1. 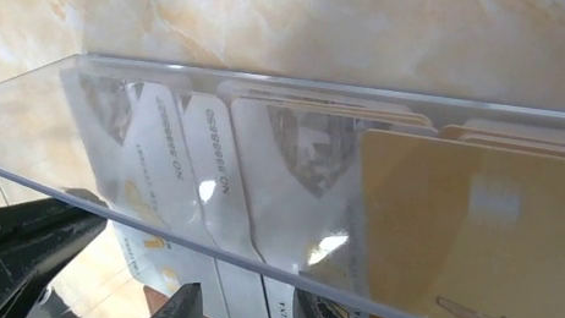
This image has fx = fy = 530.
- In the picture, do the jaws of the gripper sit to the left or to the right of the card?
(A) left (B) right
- A
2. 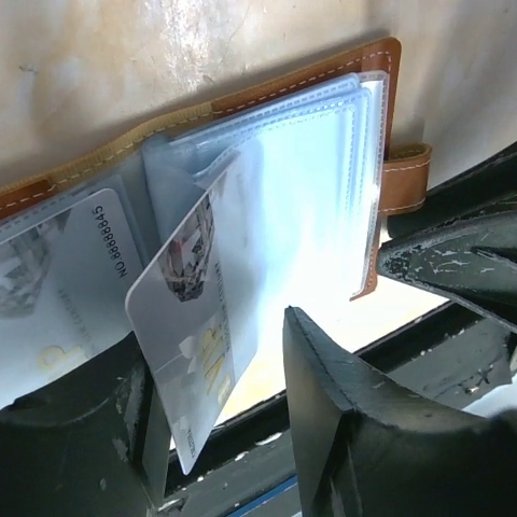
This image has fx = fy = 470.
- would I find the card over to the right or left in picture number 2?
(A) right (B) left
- B
